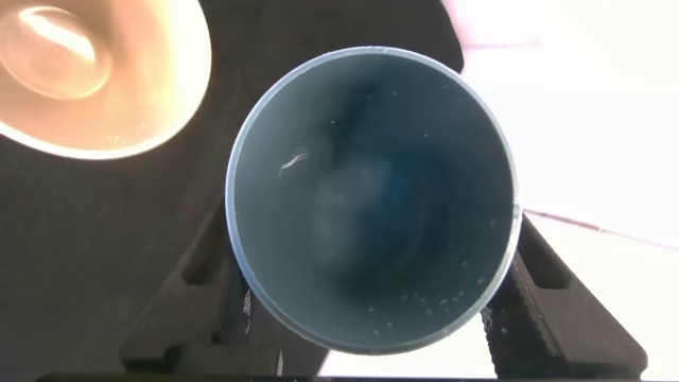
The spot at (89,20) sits 17.7 centimetres from the camera.
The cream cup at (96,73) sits 18.4 centimetres from the camera.
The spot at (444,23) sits 40.9 centimetres from the camera.
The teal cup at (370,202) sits 12.9 centimetres from the camera.
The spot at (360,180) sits 12.9 centimetres from the camera.
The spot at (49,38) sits 17.2 centimetres from the camera.
